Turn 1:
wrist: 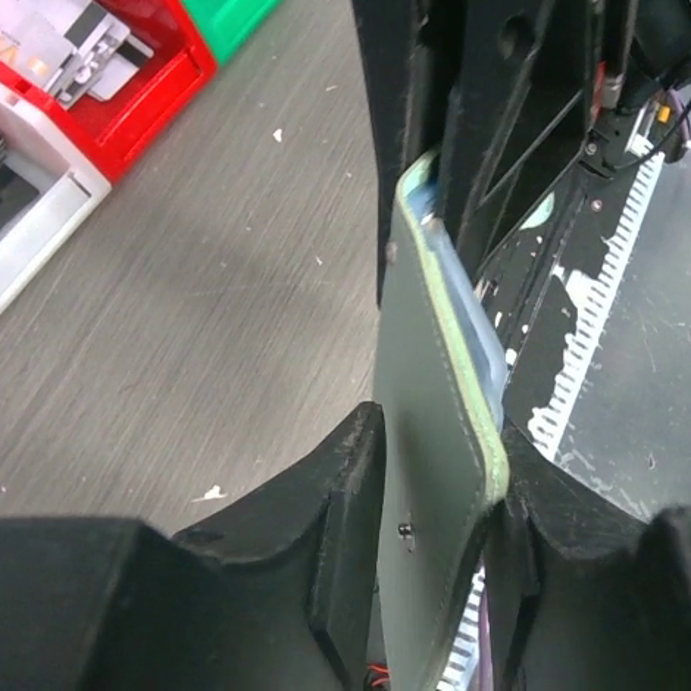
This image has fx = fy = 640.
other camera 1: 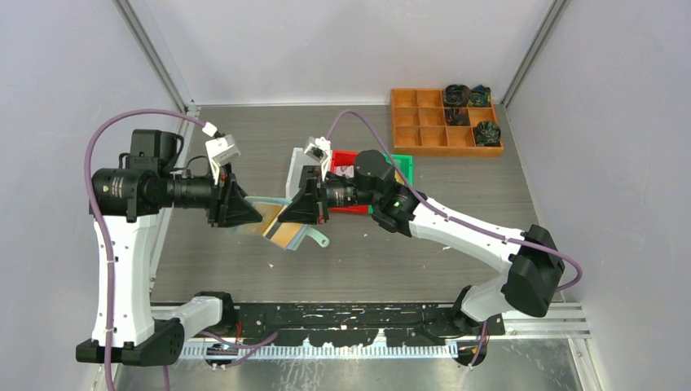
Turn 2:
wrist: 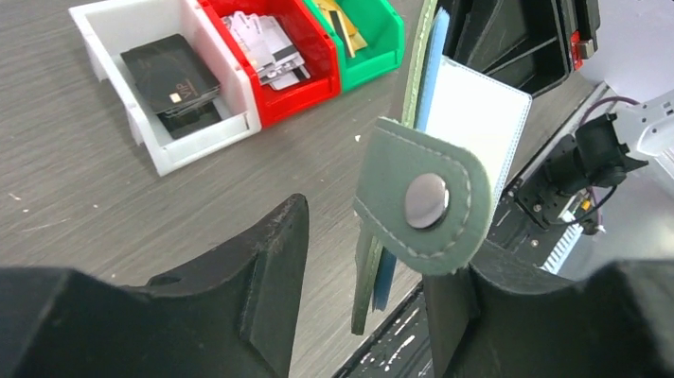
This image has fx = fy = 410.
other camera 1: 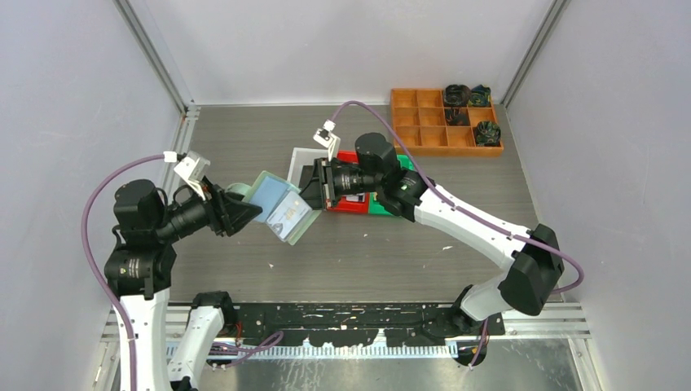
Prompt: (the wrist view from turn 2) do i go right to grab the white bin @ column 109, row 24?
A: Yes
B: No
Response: B: No

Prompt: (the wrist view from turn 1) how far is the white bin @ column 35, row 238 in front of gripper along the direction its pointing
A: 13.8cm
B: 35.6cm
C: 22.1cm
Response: C: 22.1cm

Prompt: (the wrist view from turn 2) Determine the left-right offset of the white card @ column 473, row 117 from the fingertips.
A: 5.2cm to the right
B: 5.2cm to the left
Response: A: 5.2cm to the right

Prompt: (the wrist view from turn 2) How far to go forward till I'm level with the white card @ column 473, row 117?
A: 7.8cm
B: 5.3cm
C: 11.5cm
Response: B: 5.3cm

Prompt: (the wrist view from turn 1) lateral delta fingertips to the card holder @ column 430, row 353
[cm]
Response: 0.1cm to the right

